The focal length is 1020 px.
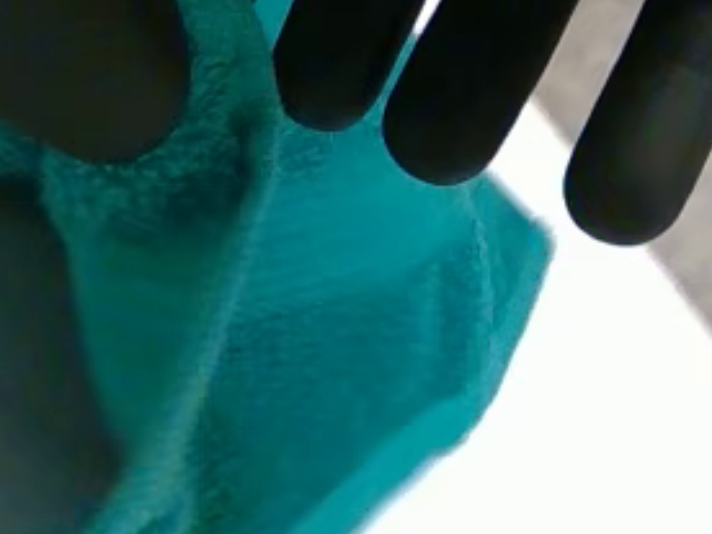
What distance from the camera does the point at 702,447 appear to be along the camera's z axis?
1.623ft

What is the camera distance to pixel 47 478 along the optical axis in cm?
20.3

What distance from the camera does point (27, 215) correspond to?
23.5 centimetres

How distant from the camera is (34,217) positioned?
0.777ft

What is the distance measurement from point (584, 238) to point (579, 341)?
4.37 inches

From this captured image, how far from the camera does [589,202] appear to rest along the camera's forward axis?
0.126 m

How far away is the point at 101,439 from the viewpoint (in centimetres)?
21.7

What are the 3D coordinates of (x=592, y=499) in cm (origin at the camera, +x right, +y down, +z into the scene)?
(8.4, 8.3, 37.3)

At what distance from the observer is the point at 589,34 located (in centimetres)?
65.2

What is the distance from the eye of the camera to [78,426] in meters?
0.215

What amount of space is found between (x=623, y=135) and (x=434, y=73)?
0.085 ft

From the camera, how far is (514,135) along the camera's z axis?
59.1 centimetres

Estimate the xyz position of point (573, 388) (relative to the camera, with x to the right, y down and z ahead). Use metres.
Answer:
(0.088, 0.049, 0.421)

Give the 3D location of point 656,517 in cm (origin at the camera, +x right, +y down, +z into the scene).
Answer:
(11.7, 9.7, 40.6)
